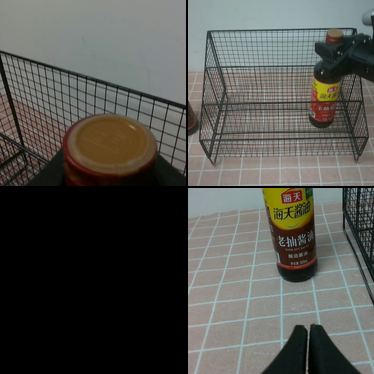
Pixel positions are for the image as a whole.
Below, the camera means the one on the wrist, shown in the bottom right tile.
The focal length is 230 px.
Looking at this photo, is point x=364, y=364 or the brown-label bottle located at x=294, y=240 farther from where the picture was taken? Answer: brown-label bottle located at x=294, y=240
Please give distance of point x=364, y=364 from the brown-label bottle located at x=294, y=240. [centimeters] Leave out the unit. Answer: 18.1
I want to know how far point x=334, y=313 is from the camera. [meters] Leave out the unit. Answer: 0.318
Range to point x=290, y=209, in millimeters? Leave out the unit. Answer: 289
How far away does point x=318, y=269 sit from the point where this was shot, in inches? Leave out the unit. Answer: 15.7
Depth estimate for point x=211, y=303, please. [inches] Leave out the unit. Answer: 14.5
